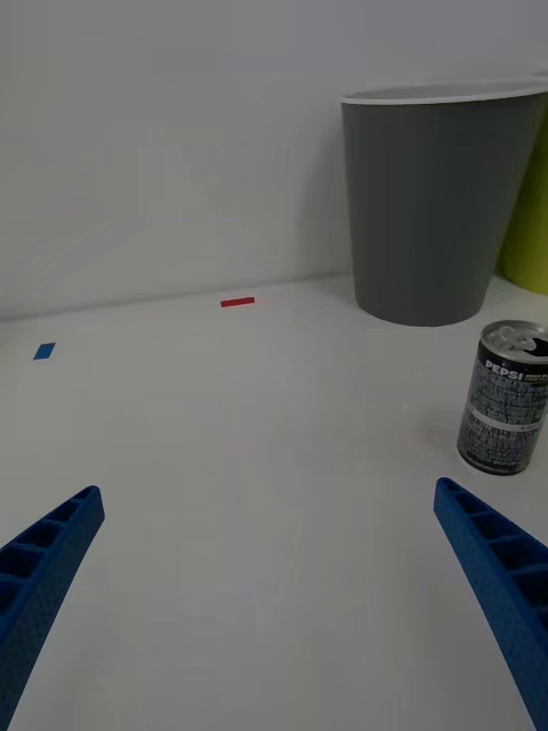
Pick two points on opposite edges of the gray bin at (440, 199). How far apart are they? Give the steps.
Physical size: about 27.7 cm
Opposite edges: (443, 85), (460, 321)
Size in pixels = sqrt((460 - 443)^2 + (321 - 85)^2) = 237 px
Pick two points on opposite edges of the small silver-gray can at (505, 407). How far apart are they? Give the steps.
Physical size: about 11.2 cm
Opposite edges: (491, 474), (524, 321)
Size in pixels = sqrt((524 - 491)^2 + (474 - 321)^2) = 157 px
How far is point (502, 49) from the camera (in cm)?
51.9
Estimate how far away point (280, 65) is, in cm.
49.4
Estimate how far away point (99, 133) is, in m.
0.50
